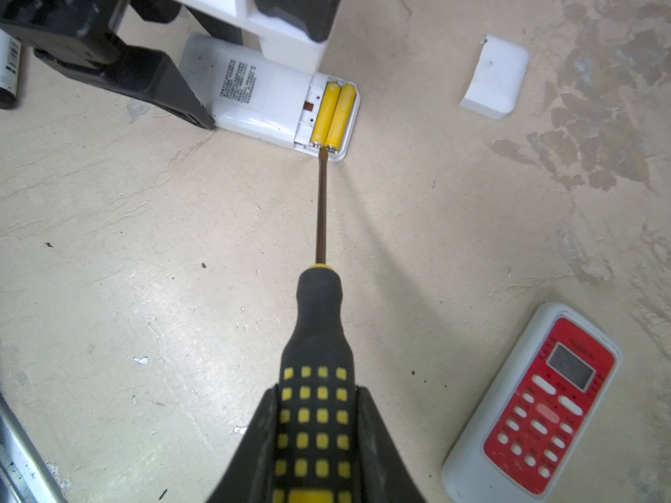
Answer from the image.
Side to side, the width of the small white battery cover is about 3.5cm.
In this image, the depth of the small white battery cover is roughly 20.3cm.
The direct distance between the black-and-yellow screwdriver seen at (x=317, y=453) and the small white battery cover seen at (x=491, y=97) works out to 23.7cm.
